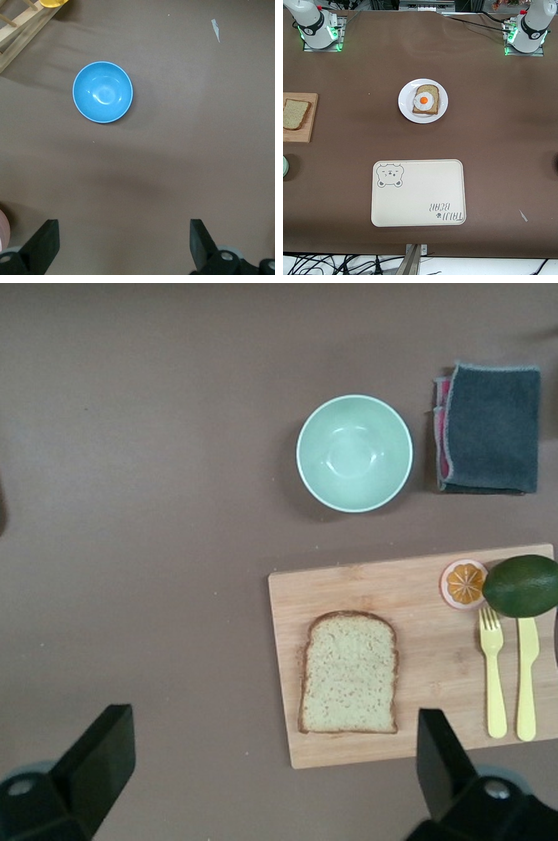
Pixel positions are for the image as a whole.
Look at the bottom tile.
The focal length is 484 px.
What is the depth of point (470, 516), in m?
0.56
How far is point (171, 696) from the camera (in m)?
0.58
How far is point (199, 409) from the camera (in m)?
0.54
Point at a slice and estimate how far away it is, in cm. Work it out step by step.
Position in the image: (349, 673)
Opposite edges: (347, 611), (347, 732)
Apparent size = 732 - 611 = 121 px
Actual size: about 14.6 cm
Distance = focal length * actual size / apparent size = 484 * 14.6 / 121 = 58.4 cm
